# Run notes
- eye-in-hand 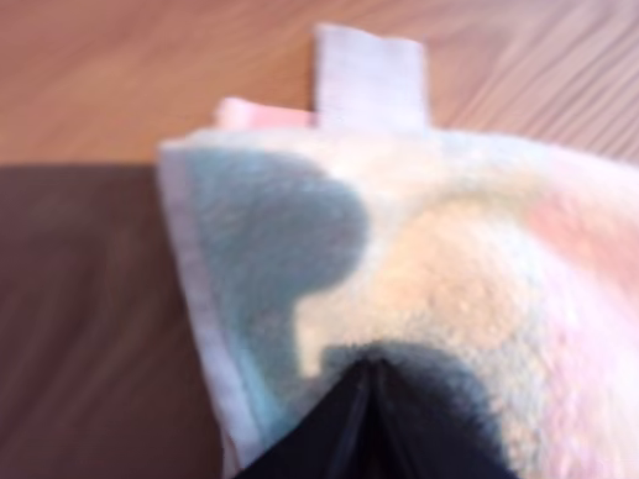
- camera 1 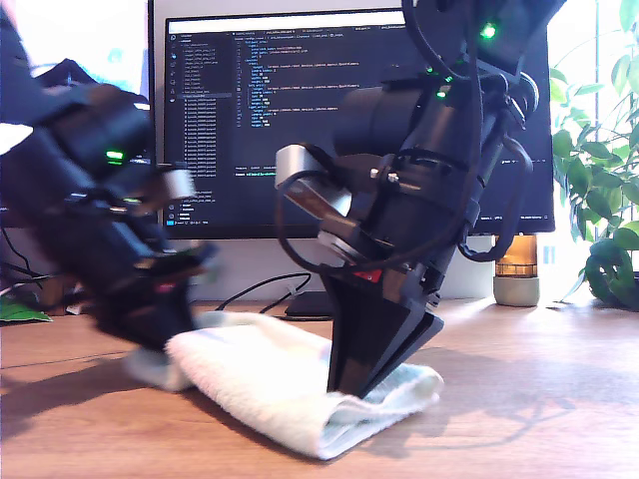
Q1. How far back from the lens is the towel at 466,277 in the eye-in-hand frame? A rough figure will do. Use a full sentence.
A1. From where the picture was taken, the towel at 466,277 in the eye-in-hand frame is about 0.14m away.

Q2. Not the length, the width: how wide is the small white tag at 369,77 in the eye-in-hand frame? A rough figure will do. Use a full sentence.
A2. Side to side, the width of the small white tag at 369,77 in the eye-in-hand frame is about 0.03m.

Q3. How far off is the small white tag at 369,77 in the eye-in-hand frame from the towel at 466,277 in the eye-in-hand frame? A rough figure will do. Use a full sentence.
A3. The small white tag at 369,77 in the eye-in-hand frame lies at a distance from the towel at 466,277 in the eye-in-hand frame of about 0.06m.

